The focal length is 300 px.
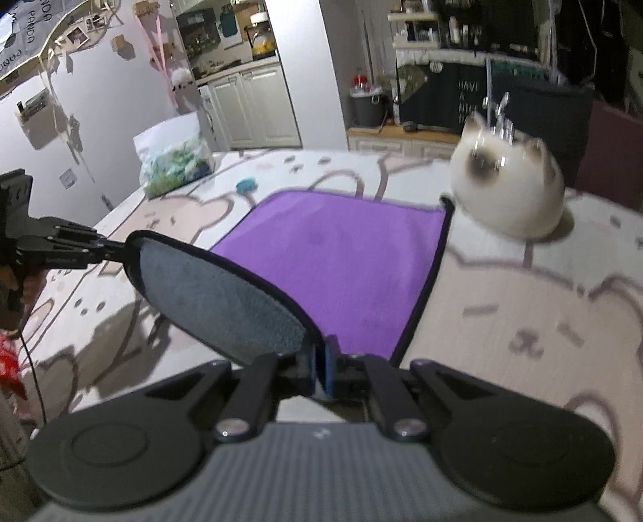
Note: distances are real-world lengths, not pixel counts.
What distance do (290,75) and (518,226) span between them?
220.3 centimetres

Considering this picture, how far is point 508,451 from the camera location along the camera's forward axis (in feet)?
0.138

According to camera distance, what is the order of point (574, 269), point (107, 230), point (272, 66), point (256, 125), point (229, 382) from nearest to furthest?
point (229, 382), point (574, 269), point (107, 230), point (272, 66), point (256, 125)

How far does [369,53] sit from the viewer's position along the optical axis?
1.859 meters

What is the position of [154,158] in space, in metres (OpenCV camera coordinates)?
(-0.386, -0.266, 0.579)

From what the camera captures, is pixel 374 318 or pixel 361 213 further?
pixel 361 213

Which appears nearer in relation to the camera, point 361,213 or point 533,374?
point 533,374

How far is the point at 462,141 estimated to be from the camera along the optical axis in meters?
0.341

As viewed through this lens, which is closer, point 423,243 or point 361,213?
point 423,243

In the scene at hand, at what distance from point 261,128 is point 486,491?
281.1 centimetres

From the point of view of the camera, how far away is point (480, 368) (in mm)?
218

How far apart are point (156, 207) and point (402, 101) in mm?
1841

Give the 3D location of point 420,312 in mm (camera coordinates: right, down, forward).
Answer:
(92, 37, 268)

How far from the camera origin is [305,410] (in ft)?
0.743

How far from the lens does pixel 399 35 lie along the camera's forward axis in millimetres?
1428

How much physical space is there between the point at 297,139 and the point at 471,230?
91.53 inches

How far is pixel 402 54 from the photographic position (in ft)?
4.976

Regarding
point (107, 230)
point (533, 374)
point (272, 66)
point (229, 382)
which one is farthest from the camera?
point (272, 66)

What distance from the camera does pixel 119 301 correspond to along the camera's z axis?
0.374 meters

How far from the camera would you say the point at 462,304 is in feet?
0.873

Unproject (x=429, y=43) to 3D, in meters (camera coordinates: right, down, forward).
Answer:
(0.674, -1.442, 1.371)

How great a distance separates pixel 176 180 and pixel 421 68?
1.743m

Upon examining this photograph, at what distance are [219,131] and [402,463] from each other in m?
3.192
